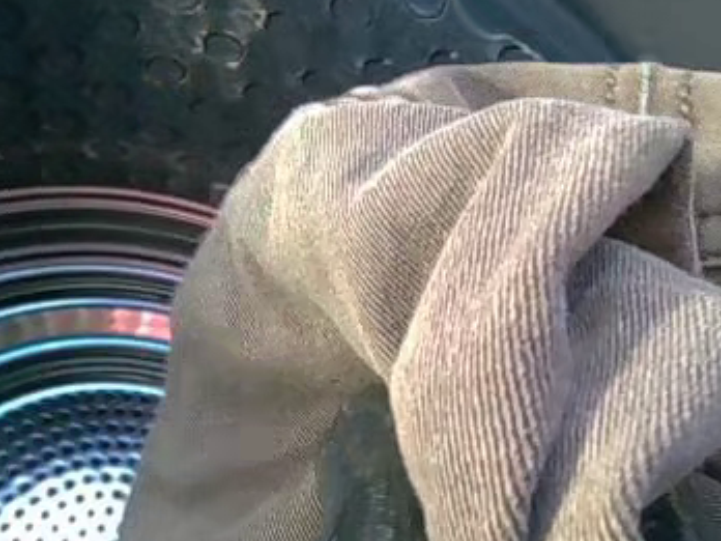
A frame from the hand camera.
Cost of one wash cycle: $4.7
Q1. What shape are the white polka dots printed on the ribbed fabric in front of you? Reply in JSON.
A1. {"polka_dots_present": false, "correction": "The ribbed fabric has no polka dots; it is a plain colour with fine diagonal ridges."}

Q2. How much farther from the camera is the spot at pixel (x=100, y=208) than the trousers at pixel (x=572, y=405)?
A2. 21.4 in

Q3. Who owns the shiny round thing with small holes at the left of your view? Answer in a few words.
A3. Can't tell from the photo.

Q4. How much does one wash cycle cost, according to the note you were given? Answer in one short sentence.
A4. One wash cycle costs $4.7.

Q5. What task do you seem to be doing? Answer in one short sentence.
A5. I seem to be handling laundry, probably loading or unloading a washer or dryer.

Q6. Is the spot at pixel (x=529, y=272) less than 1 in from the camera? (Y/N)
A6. N

